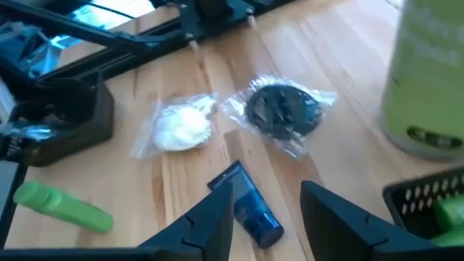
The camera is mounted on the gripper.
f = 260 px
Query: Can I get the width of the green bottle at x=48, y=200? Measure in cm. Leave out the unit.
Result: 2.5
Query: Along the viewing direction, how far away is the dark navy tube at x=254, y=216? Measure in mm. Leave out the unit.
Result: 242
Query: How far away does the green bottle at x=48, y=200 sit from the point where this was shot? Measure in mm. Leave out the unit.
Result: 244
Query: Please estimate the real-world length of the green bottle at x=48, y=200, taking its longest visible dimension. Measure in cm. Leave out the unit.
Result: 9.9
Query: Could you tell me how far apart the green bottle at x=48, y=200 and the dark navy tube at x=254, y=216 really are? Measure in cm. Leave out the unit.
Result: 19.5
